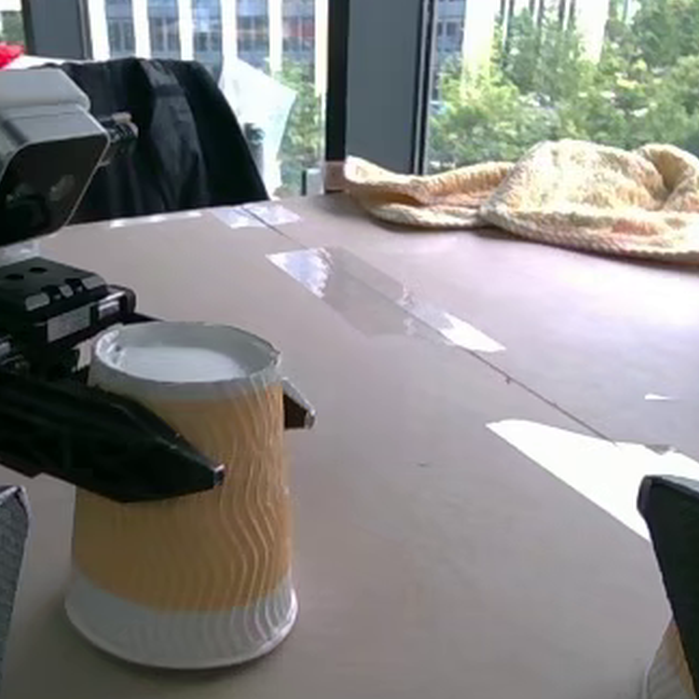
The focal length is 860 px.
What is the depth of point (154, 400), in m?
0.229
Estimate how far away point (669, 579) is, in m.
0.095
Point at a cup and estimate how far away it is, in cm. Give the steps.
Location: (182, 583)
Edge pixels: (178, 668), (196, 325)
Size in the image = sqrt((196 - 178)^2 + (668 - 325)^2) = 343 px
True size: about 10.1 cm
Distance from the camera = focal length * true size / size in the image = 860 * 10.1 / 343 = 25.3 cm
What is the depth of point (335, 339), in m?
0.460
